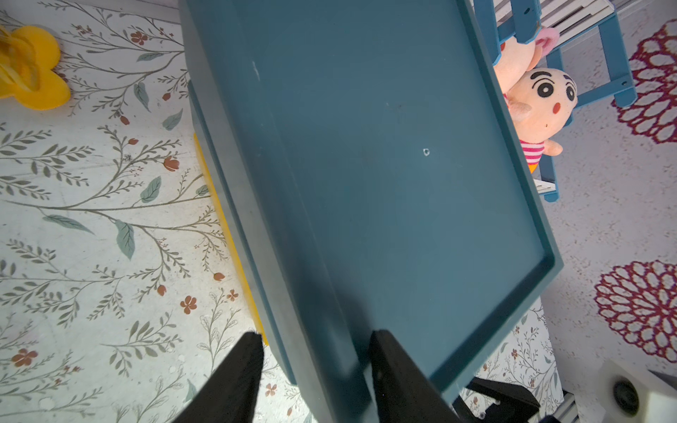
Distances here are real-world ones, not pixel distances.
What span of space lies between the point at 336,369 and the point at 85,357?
0.891 feet

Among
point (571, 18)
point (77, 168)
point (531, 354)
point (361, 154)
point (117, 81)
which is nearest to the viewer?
point (361, 154)

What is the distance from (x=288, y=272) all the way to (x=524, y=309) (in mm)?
140

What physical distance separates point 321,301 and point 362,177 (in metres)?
0.053

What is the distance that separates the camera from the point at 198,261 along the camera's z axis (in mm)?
268

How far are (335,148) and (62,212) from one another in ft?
0.929

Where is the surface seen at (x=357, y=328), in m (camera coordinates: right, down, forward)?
(0.014, 0.045, 0.094)

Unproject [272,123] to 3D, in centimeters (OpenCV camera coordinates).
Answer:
(-1.9, -3.1, 9.0)

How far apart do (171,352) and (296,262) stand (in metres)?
0.247

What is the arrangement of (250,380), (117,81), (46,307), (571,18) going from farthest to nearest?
(571,18)
(117,81)
(46,307)
(250,380)

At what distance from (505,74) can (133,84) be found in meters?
0.479

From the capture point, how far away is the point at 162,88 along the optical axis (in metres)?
0.278

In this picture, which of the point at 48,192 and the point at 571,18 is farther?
the point at 571,18

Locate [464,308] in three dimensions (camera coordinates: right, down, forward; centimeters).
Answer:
(7.4, 4.9, 12.3)

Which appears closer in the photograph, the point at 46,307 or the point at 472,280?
the point at 472,280

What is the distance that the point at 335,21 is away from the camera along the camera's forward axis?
11.3cm

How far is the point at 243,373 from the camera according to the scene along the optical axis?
2.69 inches

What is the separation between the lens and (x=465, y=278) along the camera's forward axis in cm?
12.6

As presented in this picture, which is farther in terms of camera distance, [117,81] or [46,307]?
[117,81]

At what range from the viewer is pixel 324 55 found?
0.353 ft

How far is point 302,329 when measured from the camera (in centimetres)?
8.5

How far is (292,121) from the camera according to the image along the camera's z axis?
0.097 metres

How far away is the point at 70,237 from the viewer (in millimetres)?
226
